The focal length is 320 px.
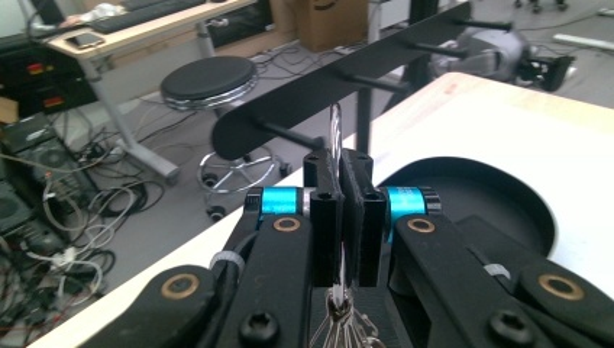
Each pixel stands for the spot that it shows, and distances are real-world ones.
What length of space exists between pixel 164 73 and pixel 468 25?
1.617 m

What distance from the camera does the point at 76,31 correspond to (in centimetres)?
113.0

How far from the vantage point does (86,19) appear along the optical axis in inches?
46.07

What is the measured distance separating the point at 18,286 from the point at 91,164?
2.174 feet

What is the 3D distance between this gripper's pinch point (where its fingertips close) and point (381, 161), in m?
0.310

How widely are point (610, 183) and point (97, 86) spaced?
1.636 metres

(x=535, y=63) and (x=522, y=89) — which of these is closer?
(x=522, y=89)

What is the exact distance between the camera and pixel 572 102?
1.596 feet

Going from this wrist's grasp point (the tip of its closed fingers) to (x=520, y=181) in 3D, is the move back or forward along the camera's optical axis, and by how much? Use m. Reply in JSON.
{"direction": "forward", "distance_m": 0.200}

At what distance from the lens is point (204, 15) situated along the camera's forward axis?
3.936ft

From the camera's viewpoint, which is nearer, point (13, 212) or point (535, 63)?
point (13, 212)

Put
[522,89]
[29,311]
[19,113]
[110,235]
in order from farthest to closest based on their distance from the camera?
1. [19,113]
2. [110,235]
3. [29,311]
4. [522,89]

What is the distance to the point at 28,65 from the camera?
1930mm

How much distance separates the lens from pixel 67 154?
4.134ft

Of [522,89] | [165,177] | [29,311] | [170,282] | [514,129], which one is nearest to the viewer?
[170,282]

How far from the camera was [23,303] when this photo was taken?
1064 millimetres

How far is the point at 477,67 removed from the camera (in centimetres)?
167.5

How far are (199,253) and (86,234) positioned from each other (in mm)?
1214

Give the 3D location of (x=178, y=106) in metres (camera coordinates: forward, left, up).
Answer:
(0.940, 0.385, 0.202)

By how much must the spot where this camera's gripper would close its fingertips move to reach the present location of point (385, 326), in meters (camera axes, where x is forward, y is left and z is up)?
(0.134, -0.053, -0.114)

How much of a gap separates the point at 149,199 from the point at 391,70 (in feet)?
4.598

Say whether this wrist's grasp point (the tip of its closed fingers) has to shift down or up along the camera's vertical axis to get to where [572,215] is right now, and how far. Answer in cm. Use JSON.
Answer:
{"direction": "down", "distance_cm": 3.4}

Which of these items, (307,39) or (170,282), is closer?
(170,282)

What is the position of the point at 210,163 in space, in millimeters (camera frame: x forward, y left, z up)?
(1477, 453, 51)

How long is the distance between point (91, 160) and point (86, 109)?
767mm

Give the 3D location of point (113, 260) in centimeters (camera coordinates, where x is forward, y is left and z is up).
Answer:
(115.8, 71.8, -32.0)

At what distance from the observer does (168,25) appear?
111.4cm
